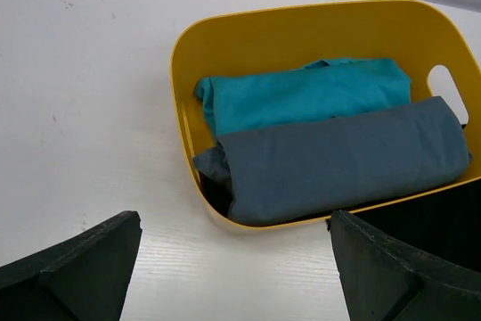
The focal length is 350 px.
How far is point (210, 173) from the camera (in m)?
0.321
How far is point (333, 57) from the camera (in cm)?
42.6
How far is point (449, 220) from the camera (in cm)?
42.0
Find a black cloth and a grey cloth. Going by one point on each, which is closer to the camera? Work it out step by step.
Black cloth: pixel (474, 226), depth ~ 42.4 cm
Grey cloth: pixel (286, 172), depth ~ 29.9 cm
Depths: 29.9 < 42.4
Answer: grey cloth
